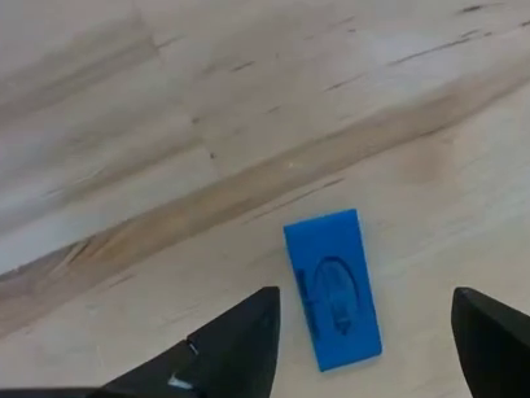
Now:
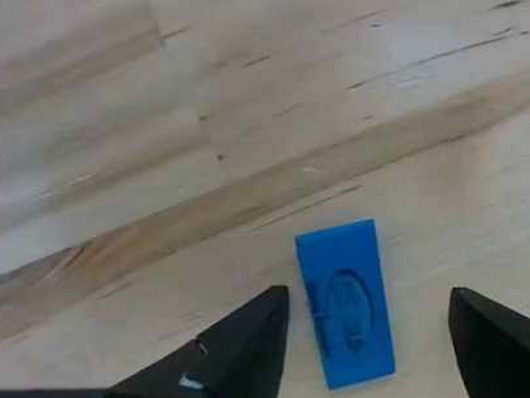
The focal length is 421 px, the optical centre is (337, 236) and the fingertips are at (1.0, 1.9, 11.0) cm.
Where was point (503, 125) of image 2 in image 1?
[474, 118]
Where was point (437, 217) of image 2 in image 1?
[415, 205]
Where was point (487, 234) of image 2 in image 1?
[464, 219]
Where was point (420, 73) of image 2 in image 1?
[394, 73]
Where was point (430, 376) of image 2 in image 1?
[416, 355]
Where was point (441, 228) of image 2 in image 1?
[419, 216]
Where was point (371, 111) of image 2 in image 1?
[349, 110]
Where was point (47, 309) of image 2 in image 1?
[55, 301]
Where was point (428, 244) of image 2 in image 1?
[408, 231]
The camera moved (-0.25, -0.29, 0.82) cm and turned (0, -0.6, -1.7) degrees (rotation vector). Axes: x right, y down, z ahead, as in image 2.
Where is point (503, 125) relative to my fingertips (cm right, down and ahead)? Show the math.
In image 1: (474, 118)
Lens distortion: small
Corrected for the turn = (474, 118) rotated by (0, 0.6, 1.7) degrees = (482, 122)
Parallax in x = 482 - 503 = -21 px
Pixels from centre = 482 - 337 = 145 px
Depth = (focal length * move right - pixels from centre * move ahead) / parallax = (421 * (-0.25) - 145 * 0.82) / (-21) = (-105.25 - 118.9) / (-21) = -224.15 / (-21) = 10.7 cm
Right of the camera = (x - centre x) * depth / focal length = (503 - 337) * 10.7 / 421 = 4.2 cm
Down from the camera = (y - centre y) * depth / focal length = (125 - 236) * 10.7 / 421 = -2.8 cm
Offset = (right, down, depth) - fingertips = (4.2, -2.8, 10.7) - (1.0, 1.9, 11.0) = (3.2, -4.7, -0.3) cm
Between the fingers? no
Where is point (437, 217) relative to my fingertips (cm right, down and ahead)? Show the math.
In image 1: (415, 205)
Lens distortion: small
Corrected for the turn = (415, 205) rotated by (0, 0.6, 1.7) degrees = (420, 207)
Parallax in x = 420 - 437 = -17 px
Pixels from centre = 420 - 337 = 83 px
Depth = (focal length * move right - pixels from centre * move ahead) / parallax = (421 * (-0.25) - 83 * 0.82) / (-17) = (-105.25 - 68.06) / (-17) = -173.31 / (-17) = 10.2 cm
Right of the camera = (x - centre x) * depth / focal length = (437 - 337) * 10.2 / 421 = 2.4 cm
Down from the camera = (y - centre y) * depth / focal length = (217 - 236) * 10.2 / 421 = -0.5 cm
Offset = (right, down, depth) - fingertips = (2.4, -0.5, 10.2) - (1.0, 1.9, 11.0) = (1.4, -2.4, -0.8) cm
Between the fingers? no
